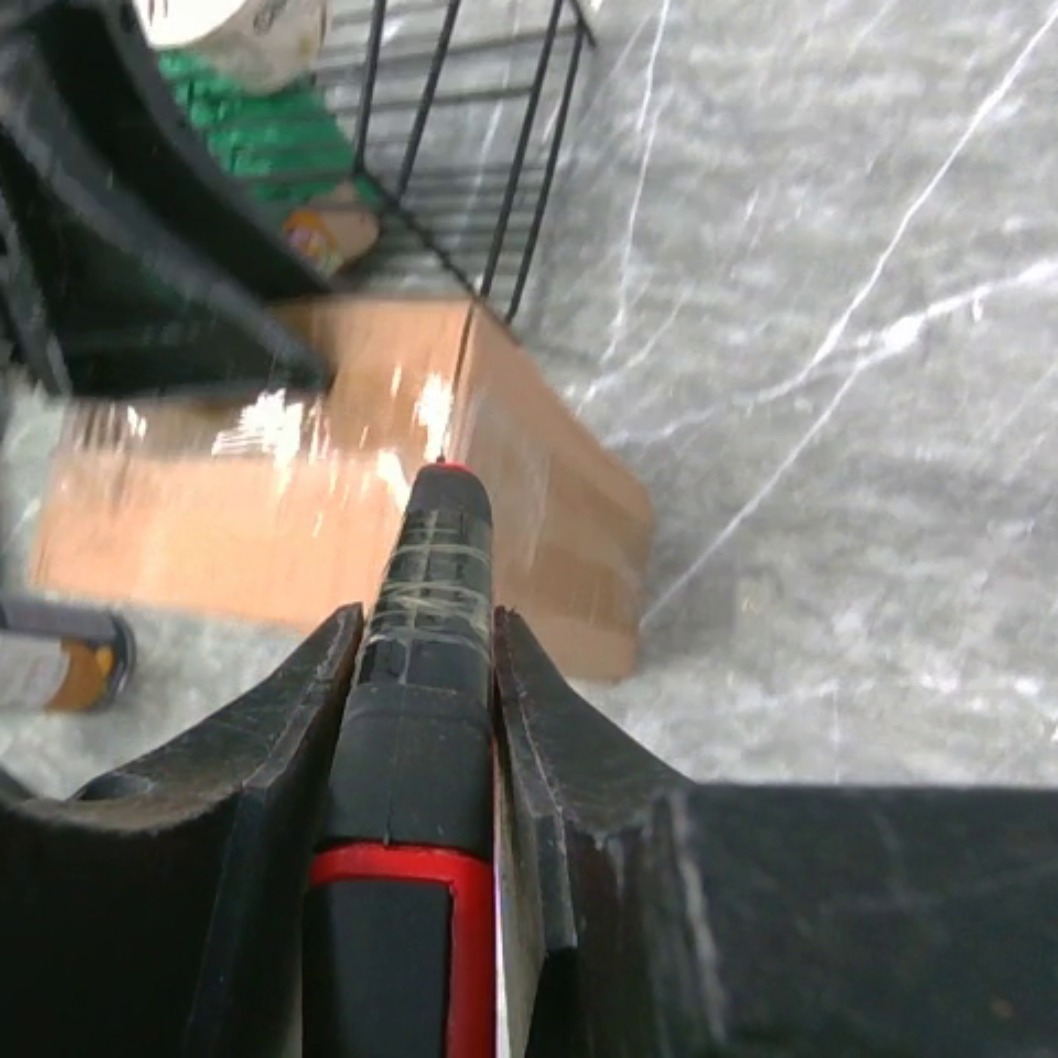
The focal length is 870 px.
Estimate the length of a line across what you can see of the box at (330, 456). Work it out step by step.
True size ≈ 26.0 cm
Opposite edges: (71, 414), (651, 510)
Size in pixels = √((651 - 71)² + (510 - 414)²) = 588 px
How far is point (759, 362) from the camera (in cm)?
43.3
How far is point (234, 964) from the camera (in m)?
0.07
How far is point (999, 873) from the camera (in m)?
0.03
